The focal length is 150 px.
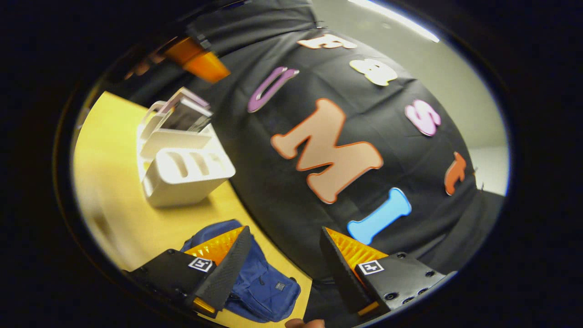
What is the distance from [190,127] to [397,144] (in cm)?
83.0

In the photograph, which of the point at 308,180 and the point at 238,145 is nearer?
the point at 308,180

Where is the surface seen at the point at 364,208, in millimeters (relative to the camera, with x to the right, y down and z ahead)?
(297, 189, 524)

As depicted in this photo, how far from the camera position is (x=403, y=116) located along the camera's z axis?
0.48 metres

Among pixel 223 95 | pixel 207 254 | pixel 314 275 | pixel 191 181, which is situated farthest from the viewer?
pixel 223 95

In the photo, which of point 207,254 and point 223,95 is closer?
point 207,254

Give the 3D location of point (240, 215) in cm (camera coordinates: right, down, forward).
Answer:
(-24.0, 25.1, 61.5)

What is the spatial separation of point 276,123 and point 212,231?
54.4cm

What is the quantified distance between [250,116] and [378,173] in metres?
0.65

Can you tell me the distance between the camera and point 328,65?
52.6 centimetres

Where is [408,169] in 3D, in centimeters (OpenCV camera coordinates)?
(49.1, 0.5, 47.3)

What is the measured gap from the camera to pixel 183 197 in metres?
0.34

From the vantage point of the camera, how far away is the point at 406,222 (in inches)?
18.32

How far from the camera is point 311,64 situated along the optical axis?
1.752ft

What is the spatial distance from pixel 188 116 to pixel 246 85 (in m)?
0.37

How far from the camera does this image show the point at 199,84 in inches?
25.36

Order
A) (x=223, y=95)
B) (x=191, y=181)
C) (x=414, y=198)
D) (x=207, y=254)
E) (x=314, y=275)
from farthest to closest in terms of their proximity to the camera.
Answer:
(x=223, y=95) → (x=314, y=275) → (x=414, y=198) → (x=191, y=181) → (x=207, y=254)

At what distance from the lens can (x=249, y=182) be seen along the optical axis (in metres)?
0.67

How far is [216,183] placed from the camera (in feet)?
1.34

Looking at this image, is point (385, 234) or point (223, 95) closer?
point (385, 234)

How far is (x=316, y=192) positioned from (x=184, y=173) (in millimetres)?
483

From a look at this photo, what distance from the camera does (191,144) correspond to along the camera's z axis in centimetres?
47.4

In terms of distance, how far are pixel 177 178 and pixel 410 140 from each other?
823 millimetres
